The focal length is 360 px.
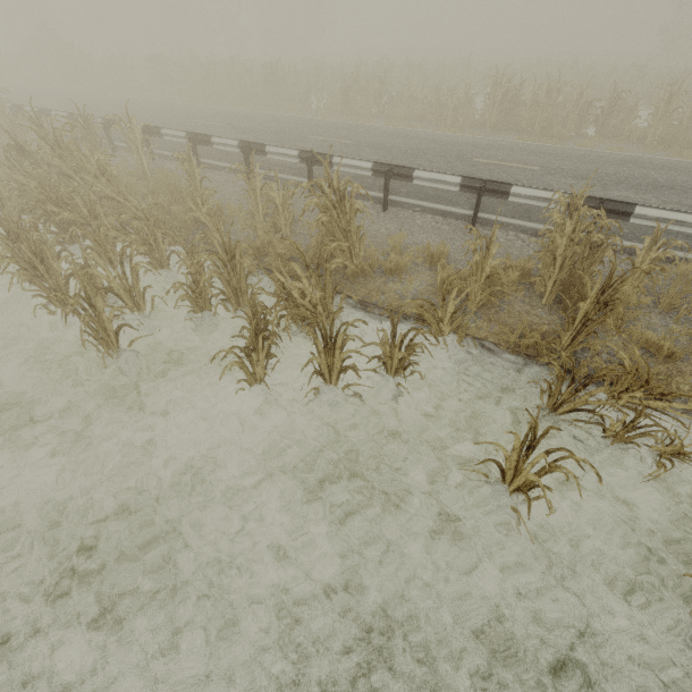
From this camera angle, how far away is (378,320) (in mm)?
5747

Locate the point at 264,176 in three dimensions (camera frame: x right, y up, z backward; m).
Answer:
(-2.19, 4.61, -9.87)

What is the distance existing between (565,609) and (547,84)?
16.2 meters

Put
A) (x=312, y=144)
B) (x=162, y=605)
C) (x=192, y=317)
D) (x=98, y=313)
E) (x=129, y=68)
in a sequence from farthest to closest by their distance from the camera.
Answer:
(x=129, y=68), (x=312, y=144), (x=192, y=317), (x=98, y=313), (x=162, y=605)

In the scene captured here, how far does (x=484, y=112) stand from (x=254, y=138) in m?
9.61

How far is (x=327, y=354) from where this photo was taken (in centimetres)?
424

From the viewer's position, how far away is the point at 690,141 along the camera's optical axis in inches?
474

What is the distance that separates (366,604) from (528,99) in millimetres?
17085

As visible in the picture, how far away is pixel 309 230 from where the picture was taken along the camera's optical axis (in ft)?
24.5

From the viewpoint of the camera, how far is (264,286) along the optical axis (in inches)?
262

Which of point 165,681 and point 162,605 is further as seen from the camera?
point 162,605

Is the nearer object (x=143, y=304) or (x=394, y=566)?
(x=394, y=566)

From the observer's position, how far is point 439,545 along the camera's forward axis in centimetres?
367

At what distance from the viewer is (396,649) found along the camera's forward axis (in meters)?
3.07

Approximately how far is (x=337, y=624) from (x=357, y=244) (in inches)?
187

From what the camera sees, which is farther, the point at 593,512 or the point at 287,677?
the point at 593,512

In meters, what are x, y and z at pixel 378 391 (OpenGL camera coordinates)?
(0.47, -0.66, -5.22)

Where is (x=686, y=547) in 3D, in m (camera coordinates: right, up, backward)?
(3.44, -2.03, -3.61)

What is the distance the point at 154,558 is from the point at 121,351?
2.97 meters

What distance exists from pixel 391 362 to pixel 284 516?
7.00 feet

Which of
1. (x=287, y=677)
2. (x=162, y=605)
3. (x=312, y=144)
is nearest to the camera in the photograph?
(x=287, y=677)

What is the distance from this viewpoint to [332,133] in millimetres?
13054

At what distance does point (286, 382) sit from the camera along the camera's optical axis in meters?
5.37
